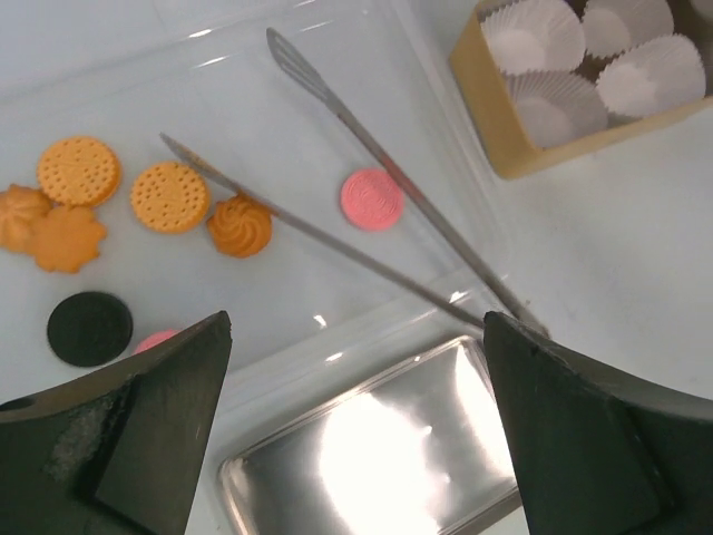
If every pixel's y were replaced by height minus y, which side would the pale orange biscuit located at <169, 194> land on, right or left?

left

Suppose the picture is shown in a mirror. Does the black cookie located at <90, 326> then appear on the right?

yes

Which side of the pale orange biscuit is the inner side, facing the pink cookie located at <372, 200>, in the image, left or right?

right

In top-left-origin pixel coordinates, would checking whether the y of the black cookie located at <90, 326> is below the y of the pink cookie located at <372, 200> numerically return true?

no

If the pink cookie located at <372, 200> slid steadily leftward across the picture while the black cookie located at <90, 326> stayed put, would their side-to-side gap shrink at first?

yes

